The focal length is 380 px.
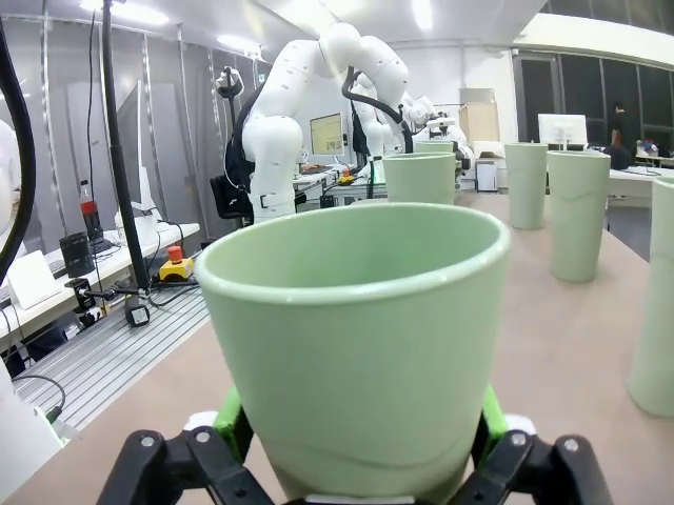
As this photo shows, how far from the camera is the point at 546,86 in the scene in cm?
464.4

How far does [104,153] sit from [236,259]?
4.040m

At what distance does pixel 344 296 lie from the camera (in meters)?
0.064

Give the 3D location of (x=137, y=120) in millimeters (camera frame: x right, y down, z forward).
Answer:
(-564, -426, 921)

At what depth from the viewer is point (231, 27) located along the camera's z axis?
11.836 feet

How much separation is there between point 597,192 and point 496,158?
186.3 cm

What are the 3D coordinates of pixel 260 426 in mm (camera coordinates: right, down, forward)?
(-19, 40, 90)

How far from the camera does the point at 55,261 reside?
94.7 cm

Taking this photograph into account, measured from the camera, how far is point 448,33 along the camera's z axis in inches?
170.15

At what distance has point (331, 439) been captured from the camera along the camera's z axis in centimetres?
7.9

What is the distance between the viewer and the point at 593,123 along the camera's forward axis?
14.885ft

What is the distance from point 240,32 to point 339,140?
2138 mm

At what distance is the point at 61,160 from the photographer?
2701mm

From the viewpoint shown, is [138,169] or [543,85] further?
[543,85]

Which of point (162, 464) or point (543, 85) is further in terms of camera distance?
point (543, 85)

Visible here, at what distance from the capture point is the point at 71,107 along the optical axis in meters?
2.698

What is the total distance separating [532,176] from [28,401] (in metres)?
1.024

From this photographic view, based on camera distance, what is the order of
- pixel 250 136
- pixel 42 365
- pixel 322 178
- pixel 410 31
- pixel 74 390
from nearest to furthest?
pixel 74 390, pixel 42 365, pixel 250 136, pixel 322 178, pixel 410 31

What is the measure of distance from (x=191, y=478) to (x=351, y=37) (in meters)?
1.123

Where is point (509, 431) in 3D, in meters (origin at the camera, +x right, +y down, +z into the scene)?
(0.049, 0.046, 0.093)

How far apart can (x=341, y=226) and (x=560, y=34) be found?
6.181 metres

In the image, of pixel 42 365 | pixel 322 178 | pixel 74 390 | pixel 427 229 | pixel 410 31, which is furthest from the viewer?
pixel 410 31

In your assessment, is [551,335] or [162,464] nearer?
[162,464]
